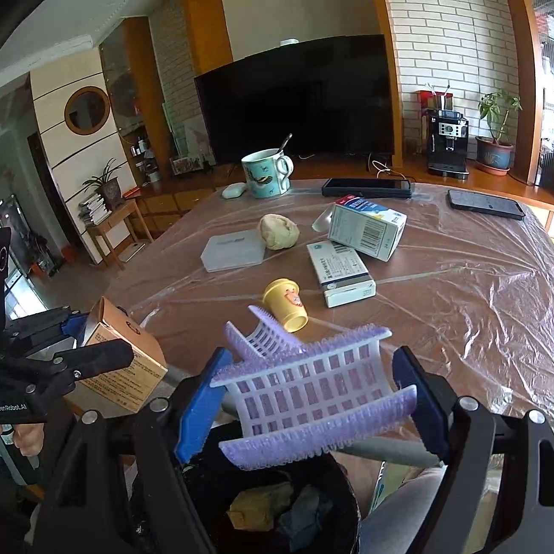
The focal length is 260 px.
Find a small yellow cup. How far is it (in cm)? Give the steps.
Location: (287, 304)
Endpoints: (270, 282), (306, 325)
Apparent span = √((306 - 270)² + (325 - 282)²) = 56 px
Actual span ≈ 5.1 cm
Distance = focal length · actual span / apparent span = 260 · 5.1 / 56 = 23.7 cm
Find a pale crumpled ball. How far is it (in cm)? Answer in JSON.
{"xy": [278, 231], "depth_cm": 31.6}
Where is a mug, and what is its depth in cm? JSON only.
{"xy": [265, 174], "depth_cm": 45.4}
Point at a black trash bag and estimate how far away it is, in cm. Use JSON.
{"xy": [284, 511], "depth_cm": 28.5}
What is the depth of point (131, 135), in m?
1.913
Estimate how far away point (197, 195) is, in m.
1.736
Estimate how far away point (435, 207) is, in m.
0.375
